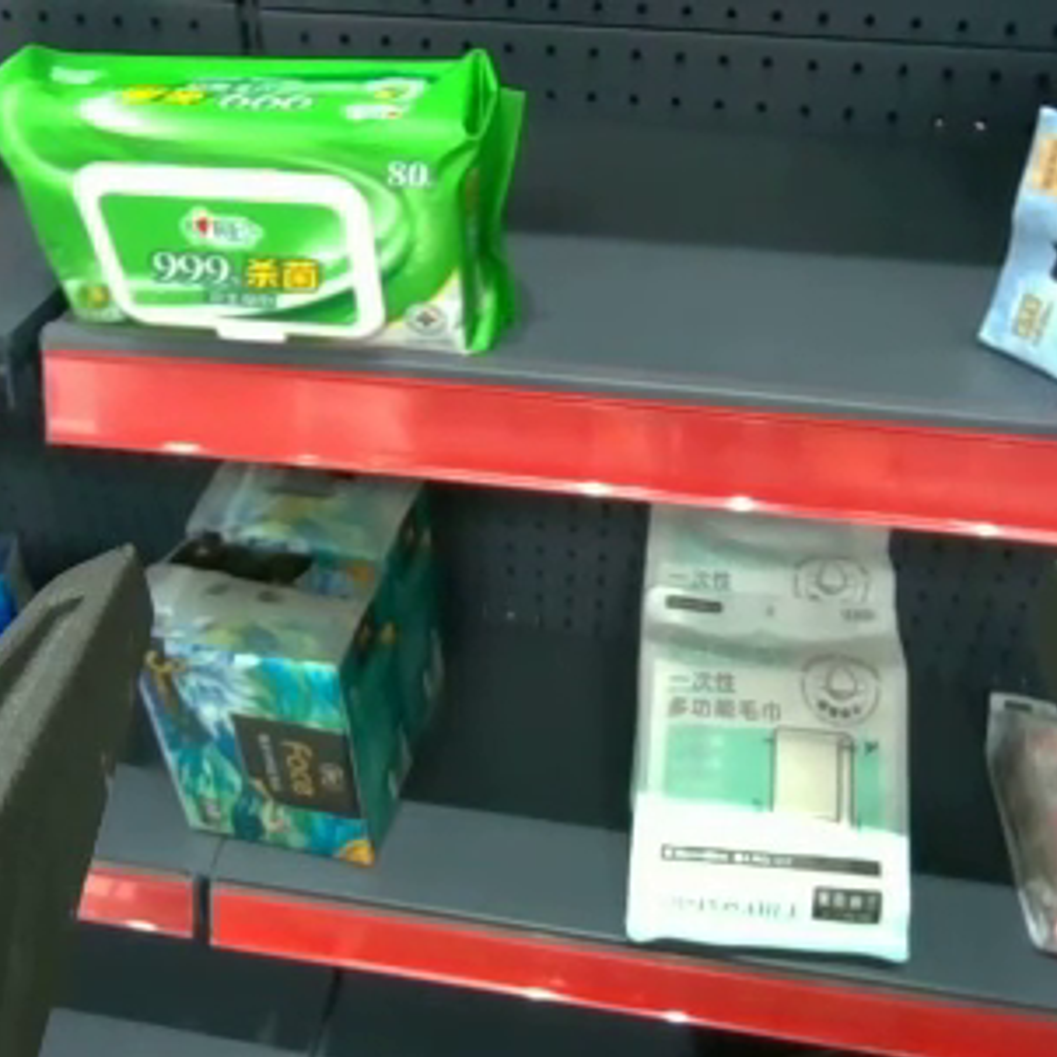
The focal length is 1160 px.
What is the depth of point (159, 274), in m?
0.454
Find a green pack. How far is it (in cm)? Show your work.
Location: (260, 194)
Edge pixels: (21, 195), (500, 203)
Apparent size = sqrt((500 - 21)^2 + (203 - 195)^2) = 479 px
Real size ≈ 18.3 cm
Distance from the camera = focal length * real size / apparent size = 1160 * 18.3 / 479 = 44.3 cm
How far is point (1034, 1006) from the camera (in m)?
0.694
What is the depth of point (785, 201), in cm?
59.2
